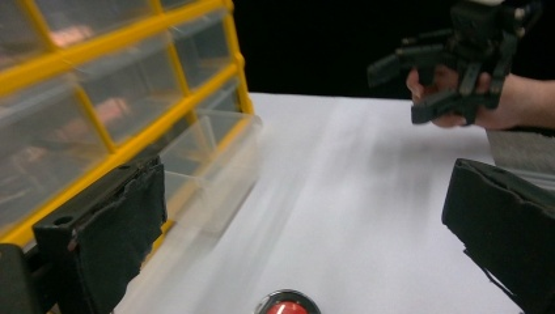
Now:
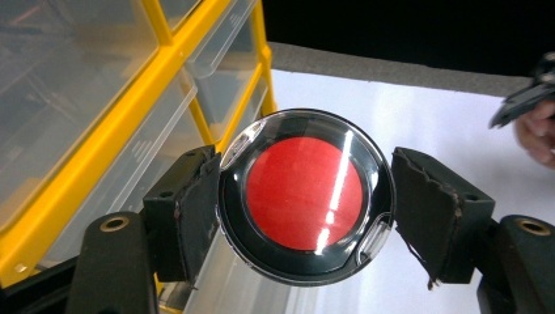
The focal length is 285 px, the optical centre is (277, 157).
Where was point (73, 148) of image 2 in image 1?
[98, 37]
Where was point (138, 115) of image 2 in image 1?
[133, 37]
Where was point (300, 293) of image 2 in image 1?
[243, 216]
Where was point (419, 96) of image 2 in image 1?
[370, 104]
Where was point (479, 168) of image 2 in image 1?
[408, 144]
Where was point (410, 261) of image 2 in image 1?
[335, 197]
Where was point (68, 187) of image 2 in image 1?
[91, 47]
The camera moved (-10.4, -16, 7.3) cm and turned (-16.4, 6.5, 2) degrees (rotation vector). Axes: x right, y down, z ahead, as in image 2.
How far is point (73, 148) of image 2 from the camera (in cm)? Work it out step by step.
Match in image 1: (98, 37)
Lens distortion: small
Without the rotation = (98, 37) rotated by (16.4, -6.5, -2) degrees = (-1, -85)
Shift in y = -85 - 148 = -233 px
Pixels from centre = -85 - 157 = -242 px
Depth = (focal length × move down - pixels from centre × move ahead) / shift = (285 × (-16) - (-242) × 7.3) / (-233) = (-4560 - (-1766.6)) / (-233) = -2793.4 / (-233) = 12.0 cm
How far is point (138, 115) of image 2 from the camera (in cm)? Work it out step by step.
Match in image 1: (133, 37)
Lens distortion: small
Without the rotation = (133, 37) rotated by (16.4, -6.5, -2) degrees = (48, -83)
Shift in y = -83 - 115 = -198 px
Pixels from centre = -83 - 157 = -240 px
Depth = (focal length × move down - pixels from centre × move ahead) / shift = (285 × (-16) - (-240) × 7.3) / (-198) = (-4560 - (-1752)) / (-198) = -2808 / (-198) = 14.2 cm
